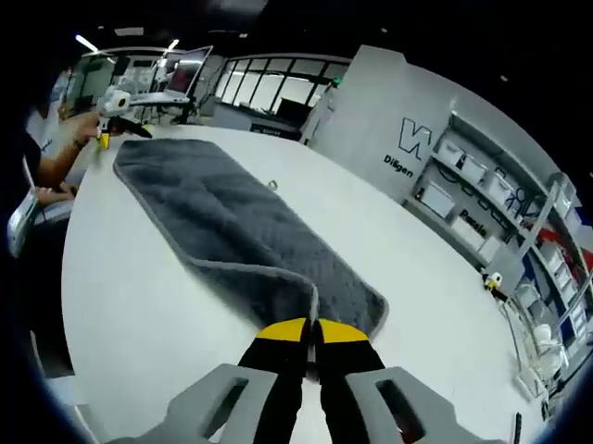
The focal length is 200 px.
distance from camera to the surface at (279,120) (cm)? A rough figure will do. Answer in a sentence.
The z-distance from the camera to the surface at (279,120) is 259cm.

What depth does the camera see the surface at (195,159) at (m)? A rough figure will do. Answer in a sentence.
The camera sees the surface at (195,159) at a depth of 0.40m.

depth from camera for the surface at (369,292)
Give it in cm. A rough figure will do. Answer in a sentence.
From where the picture was taken, the surface at (369,292) is about 27cm away.

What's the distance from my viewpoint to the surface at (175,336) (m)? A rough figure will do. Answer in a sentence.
Looking through the camera, the surface at (175,336) is about 0.13m away.

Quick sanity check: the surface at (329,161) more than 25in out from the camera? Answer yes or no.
Yes

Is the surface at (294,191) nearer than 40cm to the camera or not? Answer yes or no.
No

